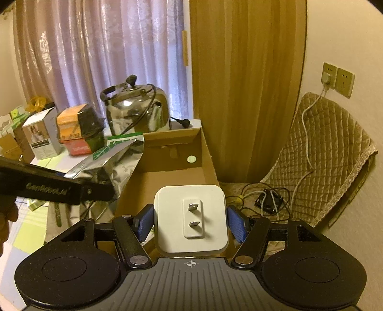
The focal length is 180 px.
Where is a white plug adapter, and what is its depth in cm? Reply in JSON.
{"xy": [210, 215], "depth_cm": 12.2}
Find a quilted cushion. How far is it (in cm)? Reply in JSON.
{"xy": [323, 155], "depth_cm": 49.9}
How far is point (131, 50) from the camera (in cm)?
122.2
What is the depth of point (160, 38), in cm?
116.2
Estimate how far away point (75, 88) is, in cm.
129.5
